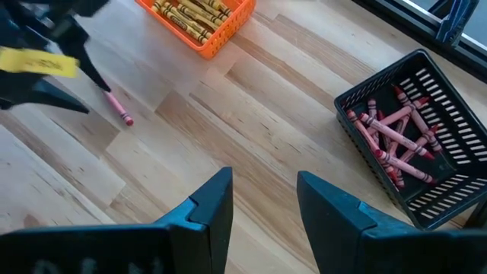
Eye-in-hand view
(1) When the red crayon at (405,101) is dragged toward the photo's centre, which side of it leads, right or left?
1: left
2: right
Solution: 1
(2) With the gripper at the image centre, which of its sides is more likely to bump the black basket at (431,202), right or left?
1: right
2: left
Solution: 1
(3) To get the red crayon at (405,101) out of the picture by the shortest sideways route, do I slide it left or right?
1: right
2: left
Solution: 1
